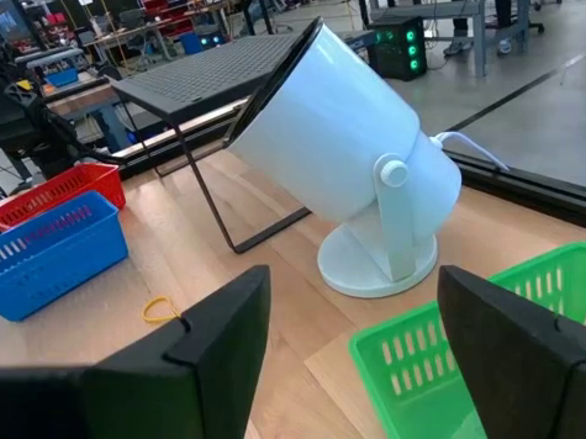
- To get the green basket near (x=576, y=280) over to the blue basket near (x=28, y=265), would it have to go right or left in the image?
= left
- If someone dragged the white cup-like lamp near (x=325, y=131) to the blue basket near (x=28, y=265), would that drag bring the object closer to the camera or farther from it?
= farther
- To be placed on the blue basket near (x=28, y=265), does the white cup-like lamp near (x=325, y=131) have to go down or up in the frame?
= down
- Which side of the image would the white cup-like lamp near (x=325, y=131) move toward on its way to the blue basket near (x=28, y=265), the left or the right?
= left
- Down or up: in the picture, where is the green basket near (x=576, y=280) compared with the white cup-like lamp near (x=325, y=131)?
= down
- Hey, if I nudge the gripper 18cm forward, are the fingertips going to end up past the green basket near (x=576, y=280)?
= Yes.
